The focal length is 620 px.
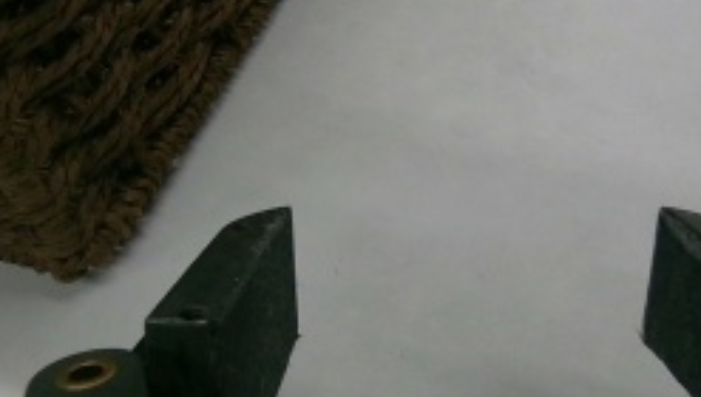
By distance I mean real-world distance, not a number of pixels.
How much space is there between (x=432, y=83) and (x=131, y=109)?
0.272ft

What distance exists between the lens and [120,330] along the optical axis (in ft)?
0.452

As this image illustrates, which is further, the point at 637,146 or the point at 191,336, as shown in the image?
the point at 637,146

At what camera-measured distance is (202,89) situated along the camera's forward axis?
170 millimetres

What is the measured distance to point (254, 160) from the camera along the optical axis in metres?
0.167

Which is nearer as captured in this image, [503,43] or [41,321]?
[41,321]

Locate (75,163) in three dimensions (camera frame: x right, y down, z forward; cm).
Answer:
(-5.5, -0.7, 13.1)

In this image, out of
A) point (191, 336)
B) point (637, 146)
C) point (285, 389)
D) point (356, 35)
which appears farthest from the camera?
point (356, 35)

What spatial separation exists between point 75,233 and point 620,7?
17.6 centimetres

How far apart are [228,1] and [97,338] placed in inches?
3.77

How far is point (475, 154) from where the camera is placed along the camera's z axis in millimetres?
163

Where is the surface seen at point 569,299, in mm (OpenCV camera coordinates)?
(49, 23, 133)

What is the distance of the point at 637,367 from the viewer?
12.2cm

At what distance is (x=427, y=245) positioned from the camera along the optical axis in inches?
5.73

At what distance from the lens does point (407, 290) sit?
0.138m

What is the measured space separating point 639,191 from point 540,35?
0.067 meters

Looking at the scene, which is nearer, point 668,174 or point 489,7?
point 668,174

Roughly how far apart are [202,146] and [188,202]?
2.0 centimetres

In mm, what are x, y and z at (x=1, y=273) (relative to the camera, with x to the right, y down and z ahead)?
(-79, 17, 150)

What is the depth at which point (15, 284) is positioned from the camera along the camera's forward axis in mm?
147

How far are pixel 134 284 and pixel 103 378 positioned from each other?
0.265ft

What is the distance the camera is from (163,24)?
15.4 centimetres

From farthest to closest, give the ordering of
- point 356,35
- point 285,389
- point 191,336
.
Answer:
point 356,35
point 285,389
point 191,336
